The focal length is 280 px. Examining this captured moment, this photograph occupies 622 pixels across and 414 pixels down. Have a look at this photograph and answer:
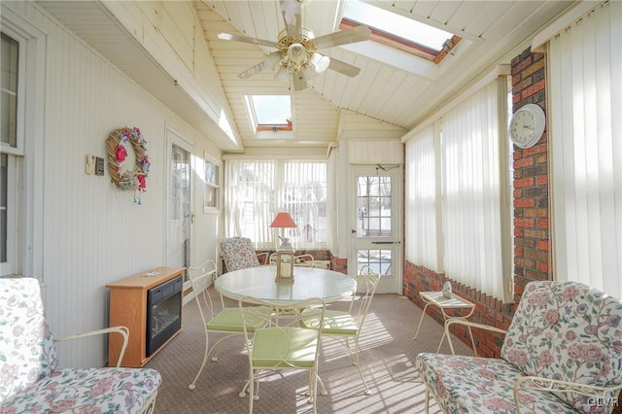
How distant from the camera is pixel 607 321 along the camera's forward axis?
129 centimetres

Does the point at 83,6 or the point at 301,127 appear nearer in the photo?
the point at 83,6

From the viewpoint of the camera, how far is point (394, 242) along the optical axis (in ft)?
15.0

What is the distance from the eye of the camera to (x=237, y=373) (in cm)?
229

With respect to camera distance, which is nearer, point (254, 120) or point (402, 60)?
point (402, 60)

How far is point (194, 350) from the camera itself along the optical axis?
8.79 feet

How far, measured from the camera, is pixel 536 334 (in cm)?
155

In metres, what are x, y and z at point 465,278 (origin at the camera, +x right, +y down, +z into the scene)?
(1.55, 0.72, 2.81)

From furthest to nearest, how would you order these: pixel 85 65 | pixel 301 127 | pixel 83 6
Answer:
1. pixel 301 127
2. pixel 85 65
3. pixel 83 6

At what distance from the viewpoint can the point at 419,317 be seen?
3.58m

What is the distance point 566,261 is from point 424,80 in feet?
7.34

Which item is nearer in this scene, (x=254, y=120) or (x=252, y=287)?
(x=252, y=287)

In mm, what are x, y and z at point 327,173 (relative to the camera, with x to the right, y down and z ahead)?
(321, -671, 5594)

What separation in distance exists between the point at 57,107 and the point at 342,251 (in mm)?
3725

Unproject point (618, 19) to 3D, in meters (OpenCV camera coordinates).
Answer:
(1.66, -1.01, 1.51)

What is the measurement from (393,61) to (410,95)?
592mm

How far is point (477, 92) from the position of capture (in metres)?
2.61

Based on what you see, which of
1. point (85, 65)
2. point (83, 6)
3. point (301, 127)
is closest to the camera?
point (83, 6)

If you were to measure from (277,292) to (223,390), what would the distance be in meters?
0.84

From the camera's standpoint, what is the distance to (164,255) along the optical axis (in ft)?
11.2

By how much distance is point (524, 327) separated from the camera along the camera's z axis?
1637mm

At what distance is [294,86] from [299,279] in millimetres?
1722

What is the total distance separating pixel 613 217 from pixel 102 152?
356 cm
